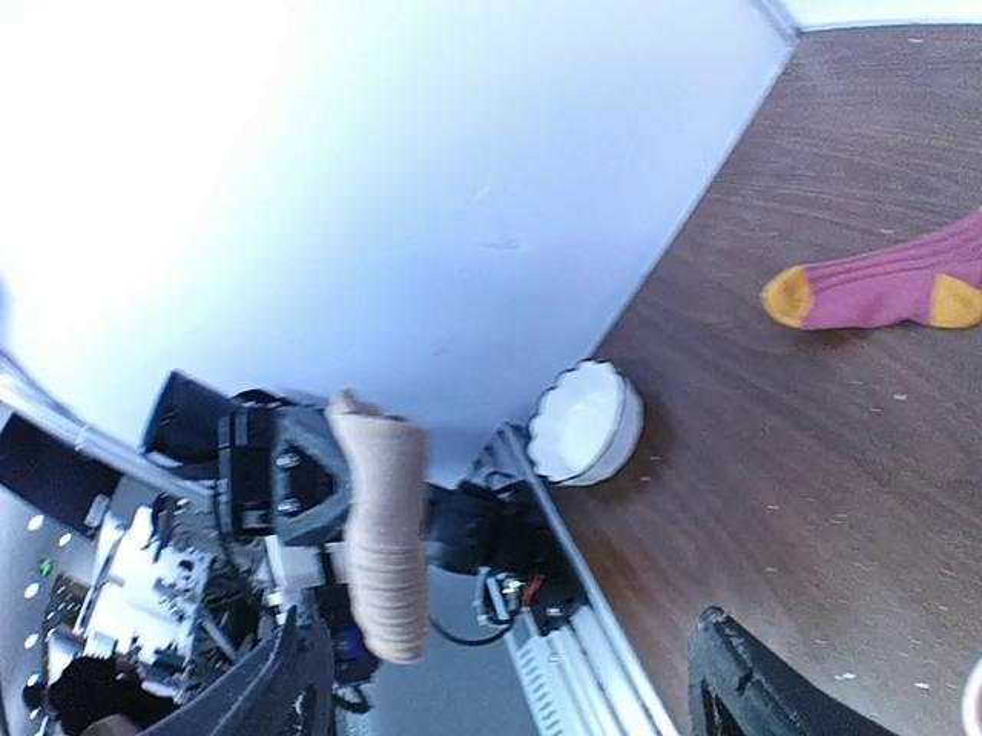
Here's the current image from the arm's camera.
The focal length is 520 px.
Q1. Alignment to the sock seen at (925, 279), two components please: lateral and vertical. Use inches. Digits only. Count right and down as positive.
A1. [+12.5, -1.1]

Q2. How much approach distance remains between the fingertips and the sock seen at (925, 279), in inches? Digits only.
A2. 9.2

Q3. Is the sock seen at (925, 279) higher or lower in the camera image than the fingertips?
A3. higher

